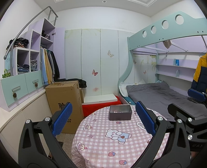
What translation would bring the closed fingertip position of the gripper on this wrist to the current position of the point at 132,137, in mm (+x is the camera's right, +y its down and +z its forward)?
(142, 258, 172)

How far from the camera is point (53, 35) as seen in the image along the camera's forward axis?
48.72 inches

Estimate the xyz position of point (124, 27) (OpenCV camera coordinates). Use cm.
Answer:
(47.7, -122.0, 156.0)

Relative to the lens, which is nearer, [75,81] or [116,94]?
[75,81]

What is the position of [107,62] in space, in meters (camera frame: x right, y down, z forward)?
(0.073, -0.356, 1.634)

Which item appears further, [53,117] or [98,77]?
[98,77]

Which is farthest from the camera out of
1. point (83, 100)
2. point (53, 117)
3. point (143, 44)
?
point (83, 100)

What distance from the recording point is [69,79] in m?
1.558

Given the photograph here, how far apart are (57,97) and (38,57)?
0.676m

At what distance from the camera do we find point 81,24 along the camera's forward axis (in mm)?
1392

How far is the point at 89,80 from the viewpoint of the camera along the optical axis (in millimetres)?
1640

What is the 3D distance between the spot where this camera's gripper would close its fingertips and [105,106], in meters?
1.348

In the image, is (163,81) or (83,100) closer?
(83,100)

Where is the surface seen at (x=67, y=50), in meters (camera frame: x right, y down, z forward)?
(-0.740, -0.595, 1.450)

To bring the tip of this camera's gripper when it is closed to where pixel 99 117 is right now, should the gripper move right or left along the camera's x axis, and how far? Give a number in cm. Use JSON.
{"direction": "left", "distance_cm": 3.2}

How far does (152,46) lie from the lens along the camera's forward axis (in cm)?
170.6

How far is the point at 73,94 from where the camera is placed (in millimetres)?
918

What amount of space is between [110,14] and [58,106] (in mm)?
2143

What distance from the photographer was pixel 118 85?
1735mm

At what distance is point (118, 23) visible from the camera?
4.982ft

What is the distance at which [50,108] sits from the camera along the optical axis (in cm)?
90.9

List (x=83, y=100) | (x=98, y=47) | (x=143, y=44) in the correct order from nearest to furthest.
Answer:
(x=143, y=44) < (x=83, y=100) < (x=98, y=47)

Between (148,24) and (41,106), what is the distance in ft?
9.781

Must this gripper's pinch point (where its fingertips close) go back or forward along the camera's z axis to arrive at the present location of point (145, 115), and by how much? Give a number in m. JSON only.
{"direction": "back", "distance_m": 0.055}

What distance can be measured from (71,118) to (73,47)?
1.314 meters

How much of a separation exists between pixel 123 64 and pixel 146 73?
712mm

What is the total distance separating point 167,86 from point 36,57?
259.4 centimetres
